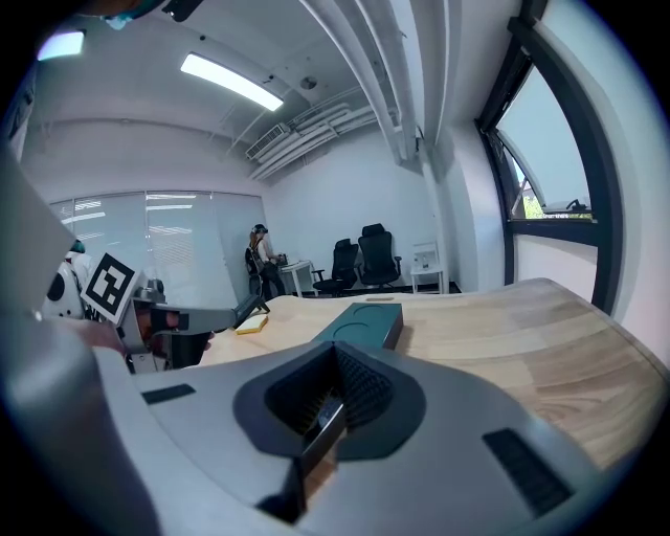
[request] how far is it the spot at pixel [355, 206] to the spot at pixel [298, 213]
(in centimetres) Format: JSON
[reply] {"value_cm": 118.4}
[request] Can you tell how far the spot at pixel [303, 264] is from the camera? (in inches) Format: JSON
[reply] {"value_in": 113.3}
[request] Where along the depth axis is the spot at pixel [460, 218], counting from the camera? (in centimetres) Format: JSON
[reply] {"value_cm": 139.8}
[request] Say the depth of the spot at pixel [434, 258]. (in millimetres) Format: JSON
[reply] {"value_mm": 2119}
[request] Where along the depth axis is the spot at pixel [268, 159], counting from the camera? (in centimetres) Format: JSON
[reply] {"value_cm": 253.6}
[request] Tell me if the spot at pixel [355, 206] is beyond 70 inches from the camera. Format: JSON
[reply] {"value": true}
